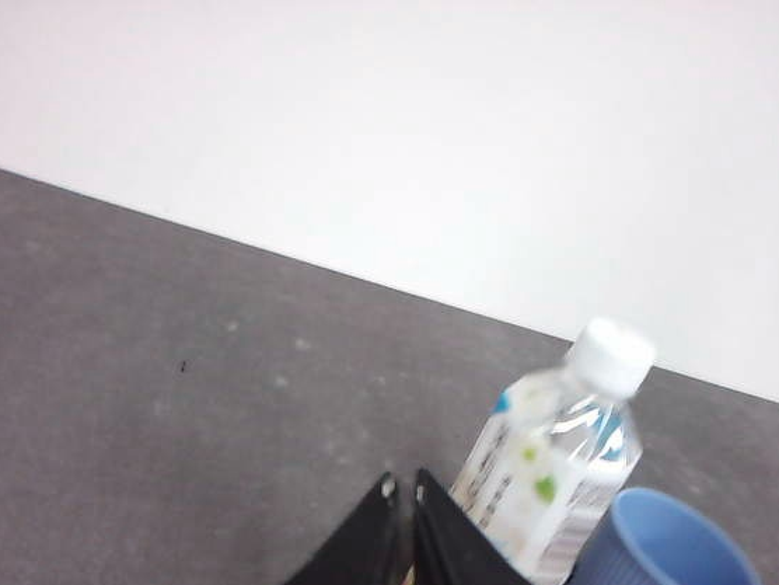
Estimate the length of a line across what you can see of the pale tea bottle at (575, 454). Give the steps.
Physical size ≈ 6.0 cm
Edges: (496, 406), (624, 484)
Size in the image = √((624 - 496)² + (484 - 406)²) = 150 px
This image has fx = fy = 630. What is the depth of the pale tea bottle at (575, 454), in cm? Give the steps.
Distance from the camera = focal length · physical size / size in the image = 630 · 6.0 / 150 = 25.2 cm
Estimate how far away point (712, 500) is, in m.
0.643
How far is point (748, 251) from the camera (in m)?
0.853
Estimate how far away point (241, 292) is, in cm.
64.3
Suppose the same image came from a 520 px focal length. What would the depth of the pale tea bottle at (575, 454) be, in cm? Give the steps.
Distance from the camera = focal length · physical size / size in the image = 520 · 6.0 / 150 = 20.8 cm
